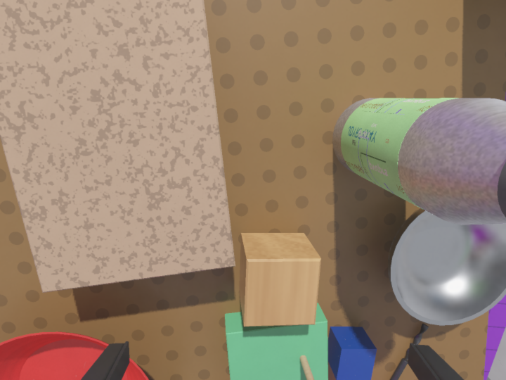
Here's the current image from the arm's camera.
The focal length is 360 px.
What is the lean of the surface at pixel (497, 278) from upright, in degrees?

23

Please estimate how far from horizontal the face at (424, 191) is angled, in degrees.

69

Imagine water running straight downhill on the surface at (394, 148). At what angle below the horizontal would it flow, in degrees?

90

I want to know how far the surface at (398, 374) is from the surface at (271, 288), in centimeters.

14.2

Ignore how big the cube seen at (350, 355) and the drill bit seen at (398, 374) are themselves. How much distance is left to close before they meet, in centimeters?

3.3

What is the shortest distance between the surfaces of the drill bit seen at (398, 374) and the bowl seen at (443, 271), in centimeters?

2.5

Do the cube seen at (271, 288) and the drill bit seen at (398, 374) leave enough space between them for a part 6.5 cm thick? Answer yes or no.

Yes

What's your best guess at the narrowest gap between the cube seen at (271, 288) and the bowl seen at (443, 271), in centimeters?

4.7

